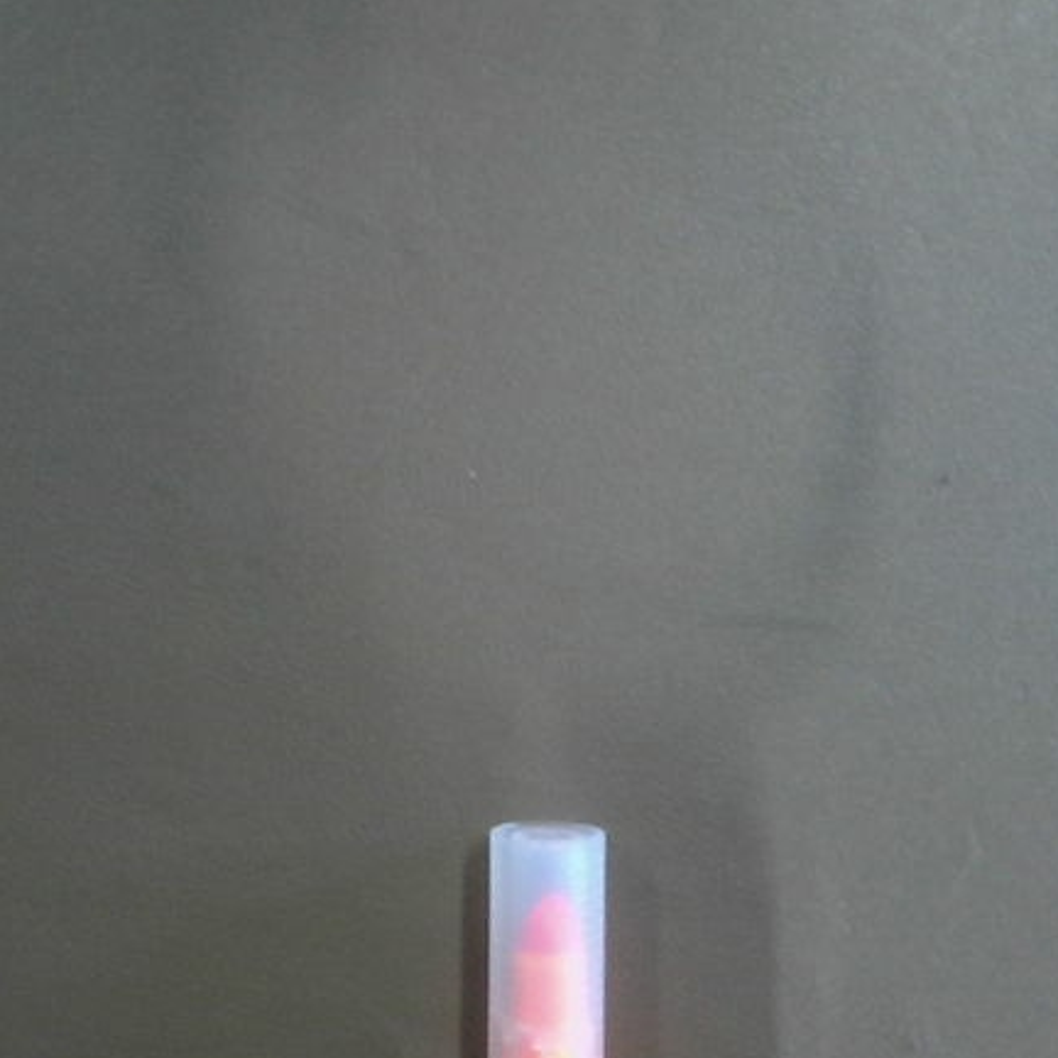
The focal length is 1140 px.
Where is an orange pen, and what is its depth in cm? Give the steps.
Position in the image: (547, 865)
Opposite edges: (488, 988), (603, 988)
Size in the image = 603 - 488 = 115 px
True size ≈ 1.6 cm
Depth = focal length * true size / size in the image = 1140 * 1.6 / 115 = 15.9 cm
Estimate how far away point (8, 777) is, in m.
0.159
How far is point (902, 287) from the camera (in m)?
0.163
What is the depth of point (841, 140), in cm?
16.4
